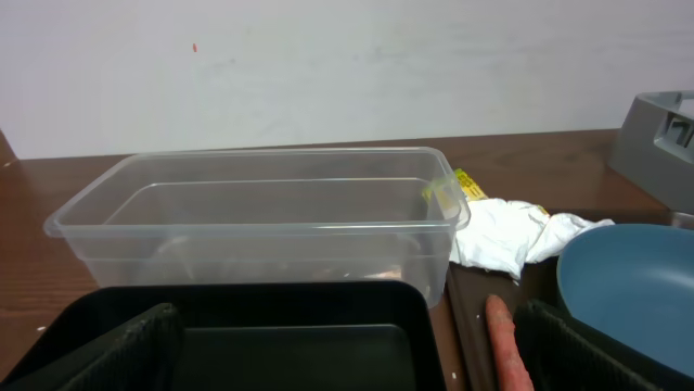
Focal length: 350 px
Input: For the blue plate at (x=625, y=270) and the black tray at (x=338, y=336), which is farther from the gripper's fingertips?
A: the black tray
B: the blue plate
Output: B
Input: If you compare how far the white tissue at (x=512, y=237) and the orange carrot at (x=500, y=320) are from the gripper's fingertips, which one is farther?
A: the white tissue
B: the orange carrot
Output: A
